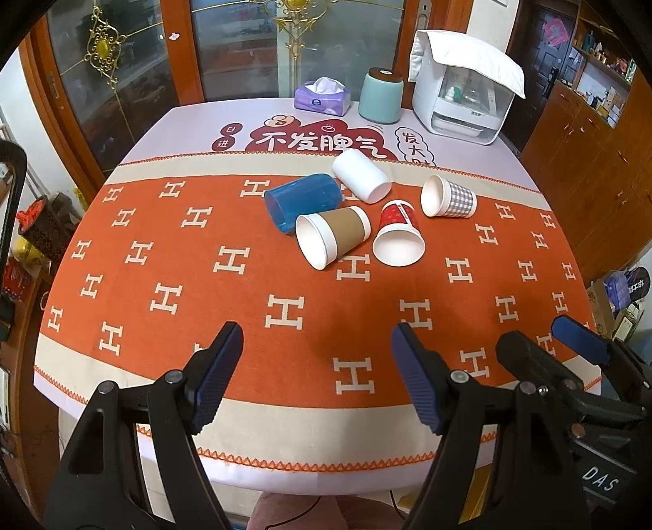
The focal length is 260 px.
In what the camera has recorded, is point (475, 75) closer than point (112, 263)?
No

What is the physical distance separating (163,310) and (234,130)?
1.526ft

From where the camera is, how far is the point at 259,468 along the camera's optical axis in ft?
0.716

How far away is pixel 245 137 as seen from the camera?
52.5 cm

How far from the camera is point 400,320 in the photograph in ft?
1.075

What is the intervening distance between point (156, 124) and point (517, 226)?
1.016 metres

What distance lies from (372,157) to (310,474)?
1.841 ft

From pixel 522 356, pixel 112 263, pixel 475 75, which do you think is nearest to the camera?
pixel 522 356

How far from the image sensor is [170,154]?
485 mm

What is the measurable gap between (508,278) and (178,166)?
0.696 meters

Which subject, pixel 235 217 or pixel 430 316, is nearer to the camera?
pixel 430 316

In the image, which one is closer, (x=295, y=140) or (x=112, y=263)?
(x=112, y=263)

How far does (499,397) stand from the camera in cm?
7.0

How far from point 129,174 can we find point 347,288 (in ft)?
1.850

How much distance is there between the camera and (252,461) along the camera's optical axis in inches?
8.75

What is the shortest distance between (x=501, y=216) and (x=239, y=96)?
830mm

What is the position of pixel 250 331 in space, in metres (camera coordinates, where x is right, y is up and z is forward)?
(-0.094, -0.085, 0.306)

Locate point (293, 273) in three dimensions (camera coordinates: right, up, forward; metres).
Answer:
(-0.045, -0.011, 0.353)

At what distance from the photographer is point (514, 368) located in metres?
0.091

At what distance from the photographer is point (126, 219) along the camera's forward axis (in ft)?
1.243

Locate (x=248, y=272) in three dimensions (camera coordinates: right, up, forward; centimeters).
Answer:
(-10.8, -1.1, 34.8)

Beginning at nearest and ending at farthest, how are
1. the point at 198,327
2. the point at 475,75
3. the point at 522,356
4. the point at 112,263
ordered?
the point at 522,356, the point at 198,327, the point at 112,263, the point at 475,75

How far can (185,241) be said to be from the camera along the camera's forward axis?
36.5cm
